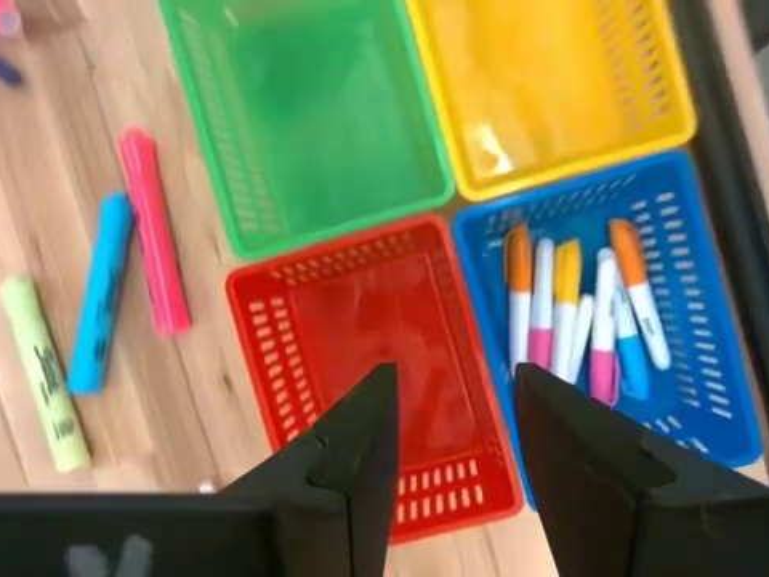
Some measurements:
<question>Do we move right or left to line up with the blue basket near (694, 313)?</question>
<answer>right</answer>
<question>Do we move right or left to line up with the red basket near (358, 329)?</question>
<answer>left</answer>
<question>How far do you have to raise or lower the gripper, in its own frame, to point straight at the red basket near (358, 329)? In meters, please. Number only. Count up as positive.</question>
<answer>-0.074</answer>
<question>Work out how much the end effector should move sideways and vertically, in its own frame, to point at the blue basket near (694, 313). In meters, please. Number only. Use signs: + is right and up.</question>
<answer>[0.135, -0.047]</answer>
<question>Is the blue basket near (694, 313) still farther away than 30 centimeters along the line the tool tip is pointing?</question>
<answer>No.</answer>
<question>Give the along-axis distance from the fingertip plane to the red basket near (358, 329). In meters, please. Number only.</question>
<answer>0.186</answer>
